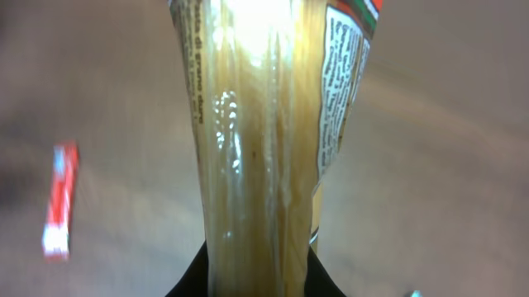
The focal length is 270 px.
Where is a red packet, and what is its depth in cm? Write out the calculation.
Position in the image: (55, 250)
Opposite edges: (54, 258), (66, 143)
Span in pixels = √((66 - 54)² + (258 - 143)²) = 116 px
True span ≈ 17.7 cm
Distance from the camera = focal length × true span / span in pixels = 270 × 17.7 / 116 = 41.2 cm
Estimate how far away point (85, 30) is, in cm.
50.5
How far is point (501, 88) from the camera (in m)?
0.446
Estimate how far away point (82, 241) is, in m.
0.399
